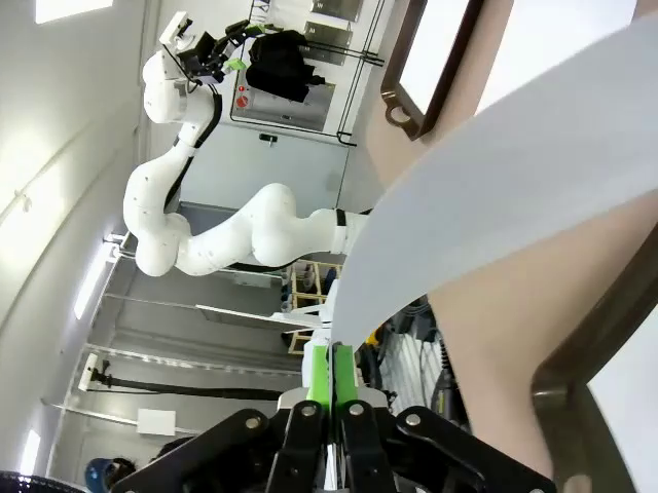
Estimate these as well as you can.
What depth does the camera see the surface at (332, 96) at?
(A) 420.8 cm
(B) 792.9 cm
A

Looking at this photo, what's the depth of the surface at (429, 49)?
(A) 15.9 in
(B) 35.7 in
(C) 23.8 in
C

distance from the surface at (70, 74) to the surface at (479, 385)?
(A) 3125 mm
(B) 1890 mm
A

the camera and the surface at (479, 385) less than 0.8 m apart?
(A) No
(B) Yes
B

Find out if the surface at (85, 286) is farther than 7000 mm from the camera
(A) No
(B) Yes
A

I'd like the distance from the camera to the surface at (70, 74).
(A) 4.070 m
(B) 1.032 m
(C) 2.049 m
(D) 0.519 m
C

